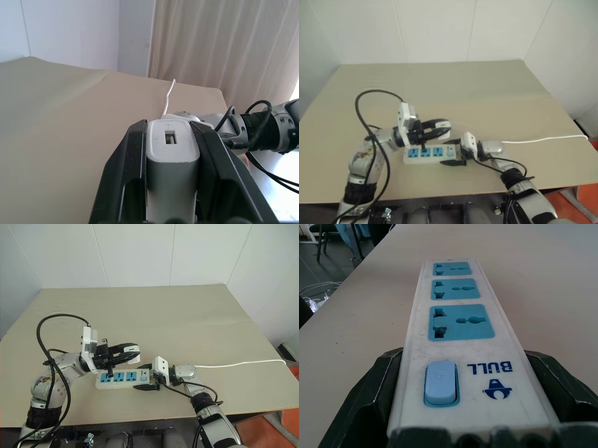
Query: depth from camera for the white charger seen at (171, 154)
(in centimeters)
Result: 7.1 centimetres.
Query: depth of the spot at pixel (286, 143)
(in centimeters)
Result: 24.3 centimetres.
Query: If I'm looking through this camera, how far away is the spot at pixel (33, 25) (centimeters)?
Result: 74.2 centimetres.
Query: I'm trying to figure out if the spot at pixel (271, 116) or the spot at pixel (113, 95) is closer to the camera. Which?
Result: The spot at pixel (271, 116).
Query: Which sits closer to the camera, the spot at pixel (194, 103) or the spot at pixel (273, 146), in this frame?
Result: The spot at pixel (273, 146).
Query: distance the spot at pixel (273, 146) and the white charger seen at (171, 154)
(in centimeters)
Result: 24.6 centimetres.
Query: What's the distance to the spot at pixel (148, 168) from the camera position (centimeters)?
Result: 7.2 centimetres.
